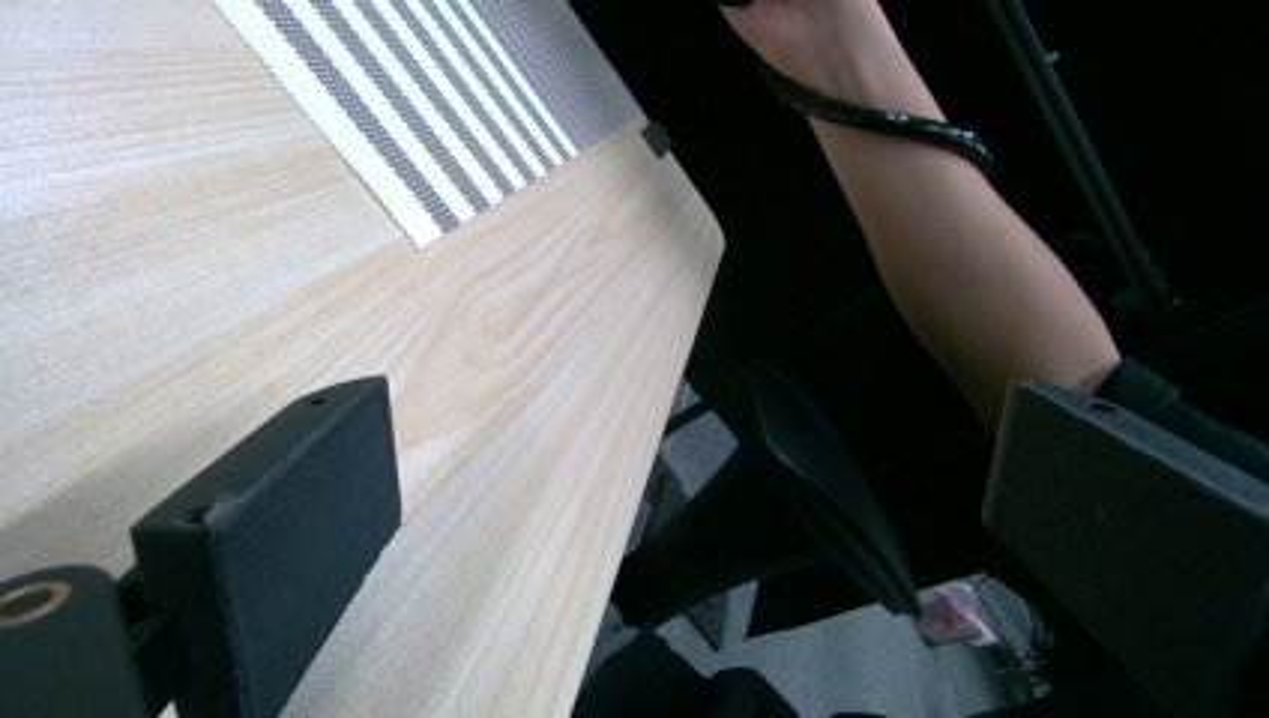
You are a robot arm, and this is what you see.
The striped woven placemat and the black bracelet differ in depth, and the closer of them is the striped woven placemat.
